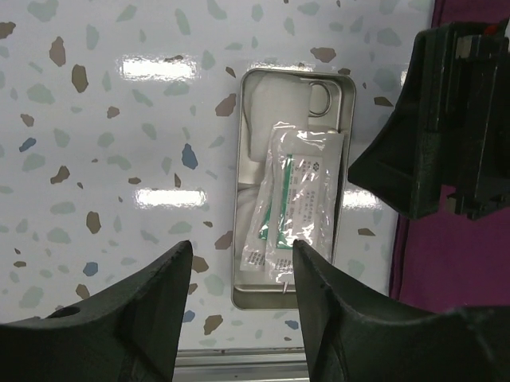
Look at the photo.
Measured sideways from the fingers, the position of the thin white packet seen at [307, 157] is 4.7 centimeters to the right.
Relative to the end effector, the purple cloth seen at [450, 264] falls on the right.
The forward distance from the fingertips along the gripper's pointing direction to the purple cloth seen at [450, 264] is 6.9 centimeters.
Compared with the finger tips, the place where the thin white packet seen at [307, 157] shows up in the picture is higher.
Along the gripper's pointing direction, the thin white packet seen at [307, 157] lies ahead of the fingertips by 10.9 centimeters.
